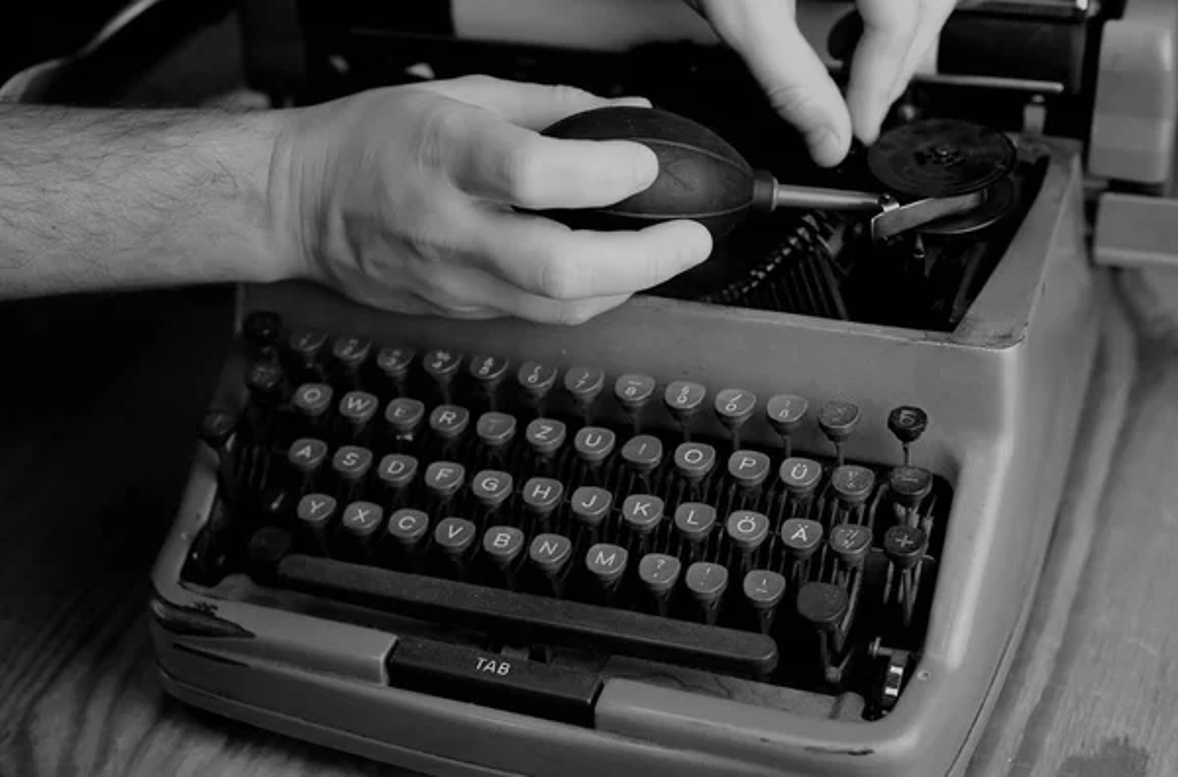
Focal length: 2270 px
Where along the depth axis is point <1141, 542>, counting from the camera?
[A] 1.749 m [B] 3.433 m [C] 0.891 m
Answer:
[C]
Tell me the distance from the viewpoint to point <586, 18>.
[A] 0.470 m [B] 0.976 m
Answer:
[B]
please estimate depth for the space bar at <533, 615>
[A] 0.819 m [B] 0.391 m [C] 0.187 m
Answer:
[A]
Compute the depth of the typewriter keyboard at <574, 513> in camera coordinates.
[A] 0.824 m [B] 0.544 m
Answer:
[A]
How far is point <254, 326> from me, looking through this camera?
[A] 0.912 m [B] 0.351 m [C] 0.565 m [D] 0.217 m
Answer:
[A]
